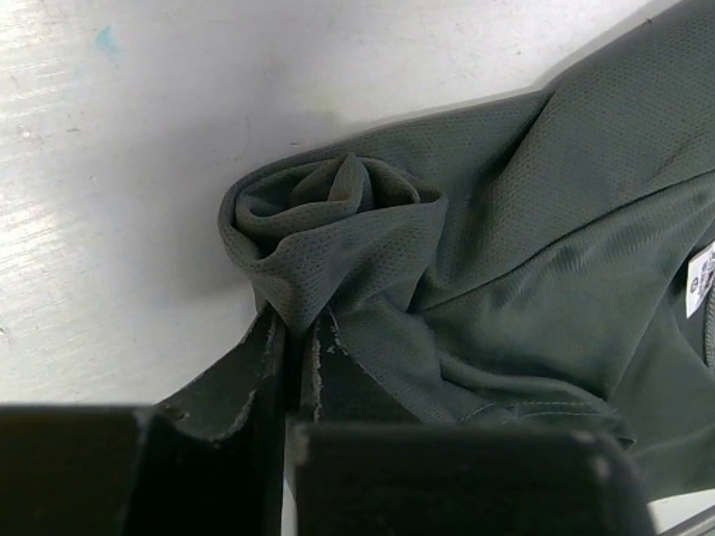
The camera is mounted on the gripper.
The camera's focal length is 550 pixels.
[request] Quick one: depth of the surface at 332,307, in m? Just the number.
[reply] 0.16
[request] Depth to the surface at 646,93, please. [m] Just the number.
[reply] 0.18
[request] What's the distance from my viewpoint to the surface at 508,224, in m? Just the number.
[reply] 0.18
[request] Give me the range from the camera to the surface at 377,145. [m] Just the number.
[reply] 0.16
